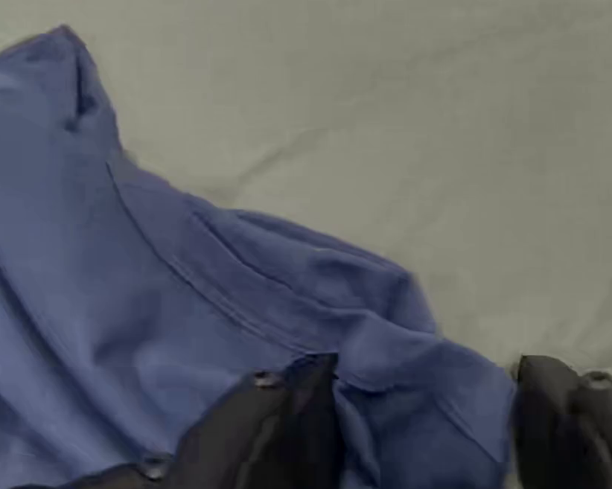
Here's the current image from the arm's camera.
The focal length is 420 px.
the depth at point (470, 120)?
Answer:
13.8 cm
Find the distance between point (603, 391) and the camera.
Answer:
6.9 cm
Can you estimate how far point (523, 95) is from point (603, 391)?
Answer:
11.4 cm
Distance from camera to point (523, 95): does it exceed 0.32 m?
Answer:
No
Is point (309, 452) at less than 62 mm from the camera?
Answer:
No
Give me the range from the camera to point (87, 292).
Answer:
12.8 cm
